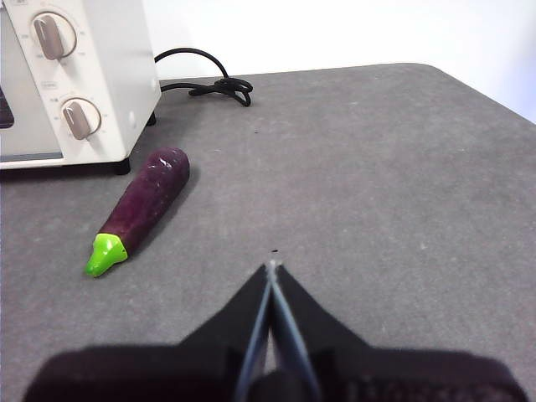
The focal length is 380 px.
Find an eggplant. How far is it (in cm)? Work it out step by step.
Position in the image: (149, 194)
Edges: (119, 201), (153, 225)
Span in pixels = √((153 - 119)² + (225 - 201)²) = 42 px
Real span ≈ 3.5 cm
Depth = focal length · real span / span in pixels = 380 · 3.5 / 42 = 31.7 cm
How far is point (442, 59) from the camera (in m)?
0.78
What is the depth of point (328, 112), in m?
0.57
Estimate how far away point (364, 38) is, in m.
0.74
